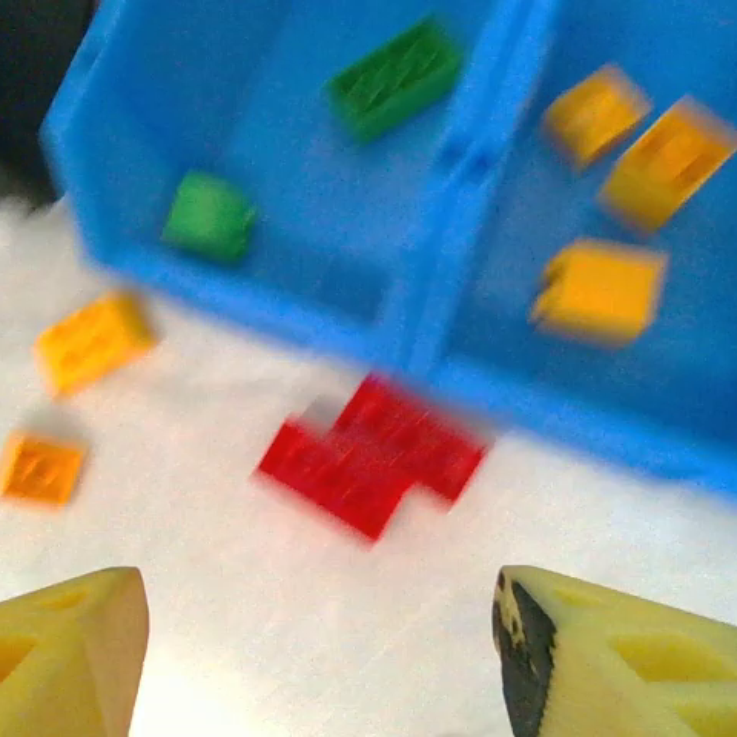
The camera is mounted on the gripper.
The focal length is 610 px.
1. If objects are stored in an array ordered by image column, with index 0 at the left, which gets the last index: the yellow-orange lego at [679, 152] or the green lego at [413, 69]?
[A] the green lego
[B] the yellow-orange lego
B
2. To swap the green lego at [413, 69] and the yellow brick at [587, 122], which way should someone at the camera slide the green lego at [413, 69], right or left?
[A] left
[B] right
B
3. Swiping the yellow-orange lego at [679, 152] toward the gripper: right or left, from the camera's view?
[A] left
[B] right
A
